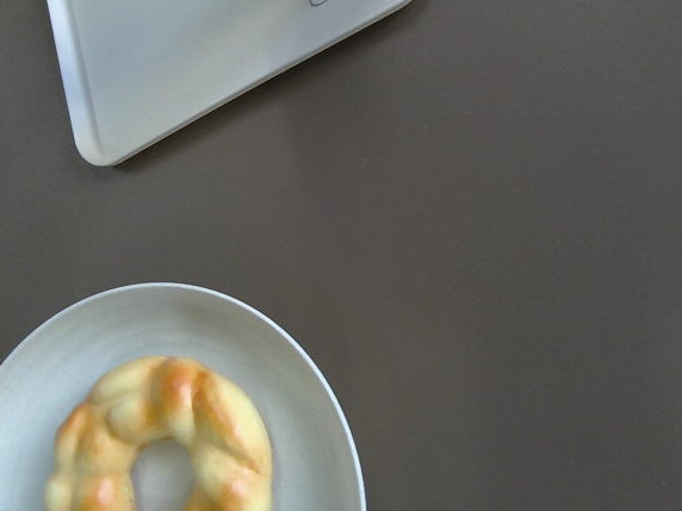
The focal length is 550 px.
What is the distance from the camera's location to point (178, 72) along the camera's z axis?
0.415m

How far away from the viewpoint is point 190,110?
0.403 metres

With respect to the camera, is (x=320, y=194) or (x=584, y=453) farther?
(x=320, y=194)

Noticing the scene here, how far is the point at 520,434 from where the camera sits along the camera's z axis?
0.976 feet

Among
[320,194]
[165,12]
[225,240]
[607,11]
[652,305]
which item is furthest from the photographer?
[165,12]

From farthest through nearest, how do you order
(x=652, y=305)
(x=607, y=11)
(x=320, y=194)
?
1. (x=320, y=194)
2. (x=607, y=11)
3. (x=652, y=305)

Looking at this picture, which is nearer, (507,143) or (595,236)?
(595,236)

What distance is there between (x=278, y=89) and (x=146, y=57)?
130 millimetres

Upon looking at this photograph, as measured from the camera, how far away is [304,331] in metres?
0.349

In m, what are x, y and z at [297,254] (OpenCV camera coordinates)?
(-0.029, -0.001, 0.364)

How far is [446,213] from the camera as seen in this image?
12.76 inches

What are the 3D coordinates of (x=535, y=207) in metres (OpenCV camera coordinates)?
(0.105, -0.026, 0.297)

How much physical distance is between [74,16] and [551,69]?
40.3 centimetres

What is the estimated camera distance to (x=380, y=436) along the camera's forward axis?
32.5 cm

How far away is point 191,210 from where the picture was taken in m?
0.407

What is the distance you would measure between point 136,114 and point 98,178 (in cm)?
6.5

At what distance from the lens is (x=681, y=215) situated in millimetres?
264

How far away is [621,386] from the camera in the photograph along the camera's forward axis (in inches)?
10.76

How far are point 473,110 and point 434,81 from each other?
0.031m

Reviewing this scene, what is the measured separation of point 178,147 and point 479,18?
234 millimetres

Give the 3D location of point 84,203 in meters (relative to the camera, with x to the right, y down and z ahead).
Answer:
(-0.212, -0.043, 0.454)

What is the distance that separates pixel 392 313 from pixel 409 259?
3.5cm

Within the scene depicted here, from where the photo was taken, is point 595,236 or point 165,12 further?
point 165,12
